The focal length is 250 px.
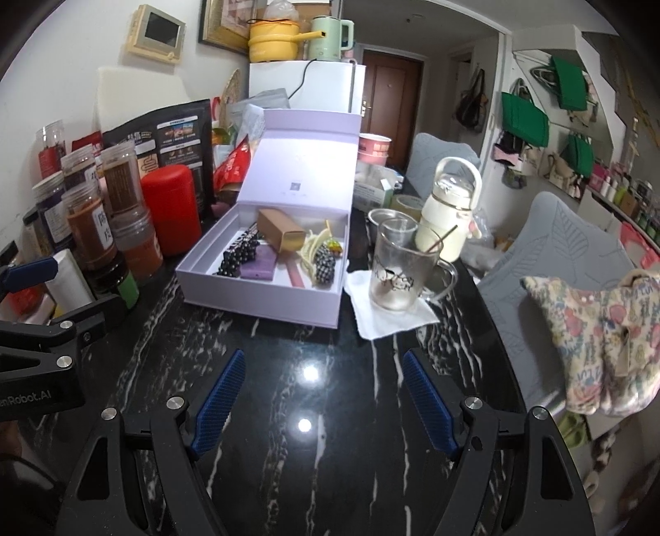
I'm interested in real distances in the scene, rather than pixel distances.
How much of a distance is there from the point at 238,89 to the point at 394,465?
1015 millimetres

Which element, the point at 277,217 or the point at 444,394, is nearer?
the point at 444,394

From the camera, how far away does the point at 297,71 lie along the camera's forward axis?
78.8 cm

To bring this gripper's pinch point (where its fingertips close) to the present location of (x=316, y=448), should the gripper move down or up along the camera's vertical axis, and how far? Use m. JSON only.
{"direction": "down", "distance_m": 0.119}

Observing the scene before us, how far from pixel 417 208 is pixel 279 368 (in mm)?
498

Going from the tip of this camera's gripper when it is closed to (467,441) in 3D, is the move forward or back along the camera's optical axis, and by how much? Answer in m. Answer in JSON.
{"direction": "back", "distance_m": 0.073}

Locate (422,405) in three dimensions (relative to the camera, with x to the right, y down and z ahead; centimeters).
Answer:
(4.0, 5.0, 8.9)

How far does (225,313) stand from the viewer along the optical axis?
320 mm

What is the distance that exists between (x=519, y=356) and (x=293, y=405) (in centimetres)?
44.6

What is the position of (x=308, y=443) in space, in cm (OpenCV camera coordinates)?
(-1.5, 15.3, 20.4)

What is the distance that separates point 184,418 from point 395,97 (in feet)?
13.515

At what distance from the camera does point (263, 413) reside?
223 millimetres

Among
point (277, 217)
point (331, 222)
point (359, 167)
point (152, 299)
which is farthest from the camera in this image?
point (359, 167)

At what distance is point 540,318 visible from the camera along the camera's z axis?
0.360 meters

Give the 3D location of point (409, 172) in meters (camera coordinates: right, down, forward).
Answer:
(0.337, -0.434, 0.902)

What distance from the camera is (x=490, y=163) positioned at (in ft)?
4.844

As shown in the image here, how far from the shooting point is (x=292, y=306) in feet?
0.989

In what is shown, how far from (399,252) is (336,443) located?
211 mm

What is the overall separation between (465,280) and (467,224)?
0.104 meters

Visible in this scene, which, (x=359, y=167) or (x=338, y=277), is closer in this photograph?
(x=338, y=277)

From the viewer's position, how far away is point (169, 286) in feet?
1.142

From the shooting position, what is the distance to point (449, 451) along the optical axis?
61 millimetres

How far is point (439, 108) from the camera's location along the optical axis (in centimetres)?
240.0

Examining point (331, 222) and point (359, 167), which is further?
point (359, 167)

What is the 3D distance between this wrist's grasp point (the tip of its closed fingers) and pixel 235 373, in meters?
0.049

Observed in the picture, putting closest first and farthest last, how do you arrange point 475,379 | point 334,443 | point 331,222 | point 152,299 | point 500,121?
1. point 334,443
2. point 475,379
3. point 152,299
4. point 331,222
5. point 500,121

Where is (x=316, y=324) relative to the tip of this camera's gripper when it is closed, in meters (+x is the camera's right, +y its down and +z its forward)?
(-0.011, 0.017, 0.186)
